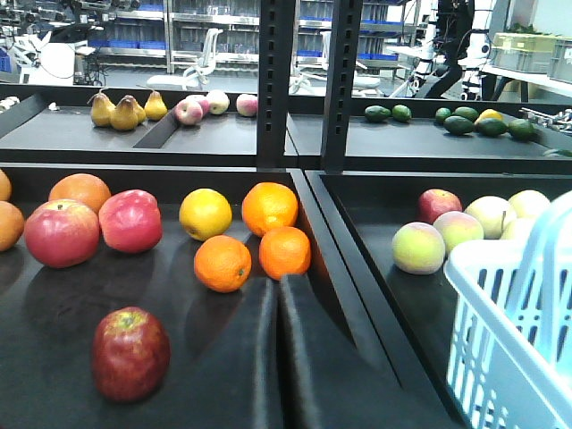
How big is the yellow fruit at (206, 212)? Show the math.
Physical span ~ 8.0 cm
Endpoints: (187, 232), (223, 196)
Span in pixels = sqrt((223 - 187)**2 + (232 - 196)**2) = 51 px
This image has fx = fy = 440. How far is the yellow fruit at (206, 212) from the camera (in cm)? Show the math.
Distance from the camera = focal length * physical span / span in pixels = 440 * 8.0 / 51 = 69.0 cm
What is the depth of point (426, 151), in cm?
125.6
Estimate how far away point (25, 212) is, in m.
0.778
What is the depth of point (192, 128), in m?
1.383
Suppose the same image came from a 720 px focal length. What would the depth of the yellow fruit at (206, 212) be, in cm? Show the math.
Distance from the camera = focal length * physical span / span in pixels = 720 * 8.0 / 51 = 112.9 cm
